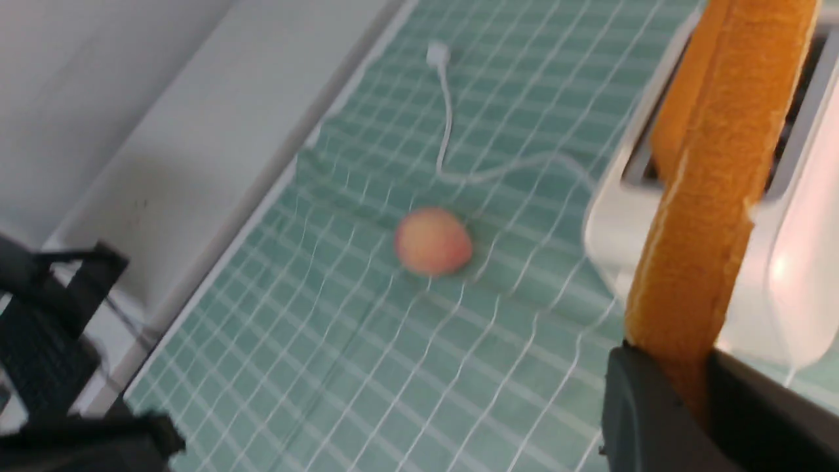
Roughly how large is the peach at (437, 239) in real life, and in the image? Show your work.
Physical size ≈ 7.5 cm
Opposite edges: (399, 259), (463, 226)
Size in the image = sqrt((463 - 399)^2 + (259 - 226)^2) = 72 px
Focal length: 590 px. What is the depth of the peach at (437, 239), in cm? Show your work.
Depth = focal length * physical size / size in the image = 590 * 7.5 / 72 = 61.5 cm
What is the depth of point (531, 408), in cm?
51.2
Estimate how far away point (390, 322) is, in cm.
65.8
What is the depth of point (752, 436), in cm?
8.4
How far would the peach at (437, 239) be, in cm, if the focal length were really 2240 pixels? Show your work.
Depth = focal length * physical size / size in the image = 2240 * 7.5 / 72 = 233.3 cm
